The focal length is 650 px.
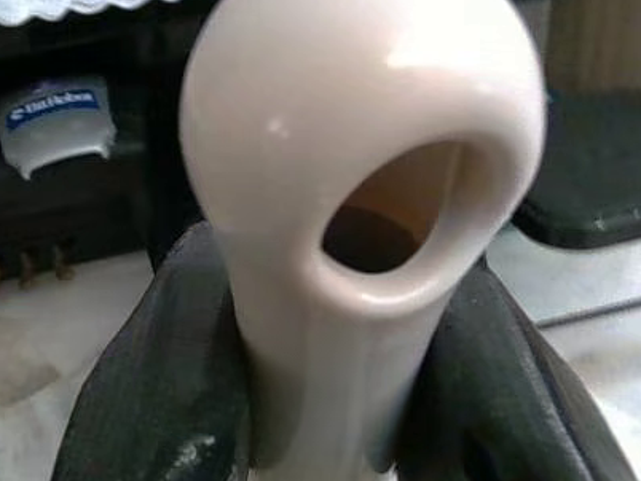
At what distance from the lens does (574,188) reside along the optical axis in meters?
0.864

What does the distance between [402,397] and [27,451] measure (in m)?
1.136

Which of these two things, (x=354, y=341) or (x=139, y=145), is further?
(x=139, y=145)

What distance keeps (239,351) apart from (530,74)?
42mm

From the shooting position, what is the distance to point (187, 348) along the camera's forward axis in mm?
70

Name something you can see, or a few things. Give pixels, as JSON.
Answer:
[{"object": "beige broom handle", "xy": [364, 139]}]

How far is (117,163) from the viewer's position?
3.058ft

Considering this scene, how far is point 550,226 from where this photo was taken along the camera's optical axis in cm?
83.4

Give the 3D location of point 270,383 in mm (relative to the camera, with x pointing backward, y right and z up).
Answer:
(-70, -5, -15)

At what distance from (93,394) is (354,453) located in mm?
30

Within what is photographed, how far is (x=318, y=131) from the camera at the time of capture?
60mm

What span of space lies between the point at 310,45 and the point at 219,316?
1.28 inches

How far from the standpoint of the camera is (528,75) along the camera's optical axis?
0.065 m

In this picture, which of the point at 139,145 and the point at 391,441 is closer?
the point at 391,441

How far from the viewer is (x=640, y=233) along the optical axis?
83.2 cm

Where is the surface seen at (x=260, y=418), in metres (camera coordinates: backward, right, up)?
(-0.075, -0.007, -0.020)

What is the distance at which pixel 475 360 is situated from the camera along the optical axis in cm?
7.0

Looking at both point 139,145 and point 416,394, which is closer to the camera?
point 416,394
